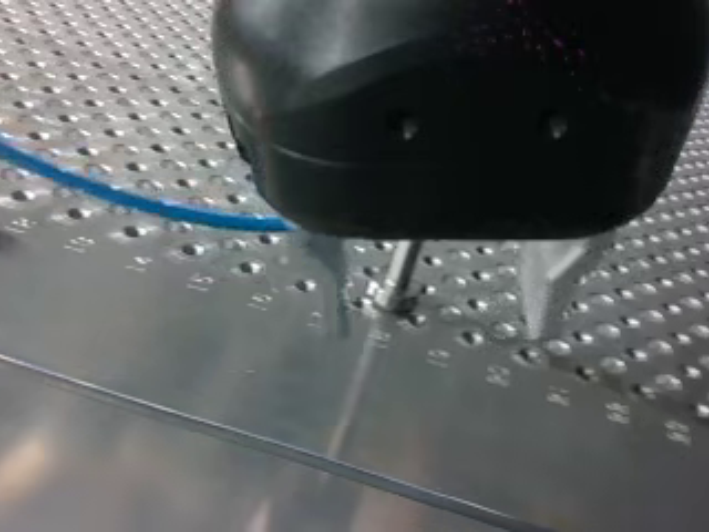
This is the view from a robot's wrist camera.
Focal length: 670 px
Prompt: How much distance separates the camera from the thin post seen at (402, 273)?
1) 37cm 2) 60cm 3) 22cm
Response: 3

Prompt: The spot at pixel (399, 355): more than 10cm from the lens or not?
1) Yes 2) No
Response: 1

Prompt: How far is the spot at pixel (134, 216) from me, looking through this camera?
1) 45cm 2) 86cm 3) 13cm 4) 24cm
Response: 4

